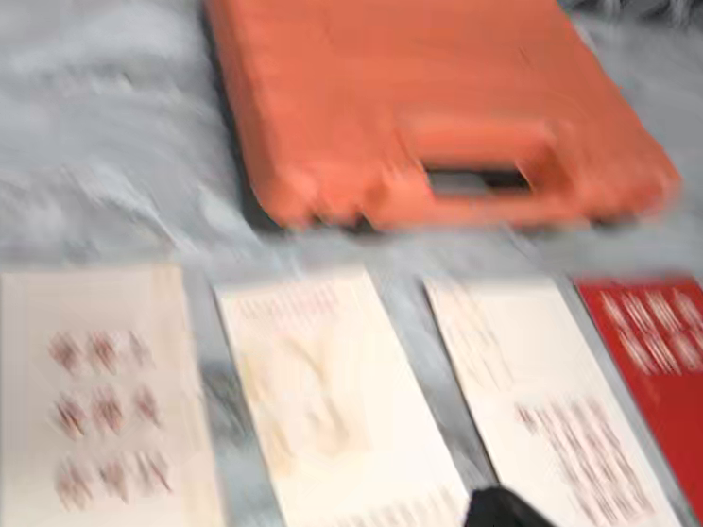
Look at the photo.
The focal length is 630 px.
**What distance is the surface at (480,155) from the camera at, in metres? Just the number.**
0.407

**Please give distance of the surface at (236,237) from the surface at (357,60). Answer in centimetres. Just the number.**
12.6

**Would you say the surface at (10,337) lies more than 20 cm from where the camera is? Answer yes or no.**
yes

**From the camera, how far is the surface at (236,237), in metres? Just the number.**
0.358

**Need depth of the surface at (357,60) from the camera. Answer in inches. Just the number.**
15.3

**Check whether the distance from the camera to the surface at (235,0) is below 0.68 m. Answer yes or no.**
yes

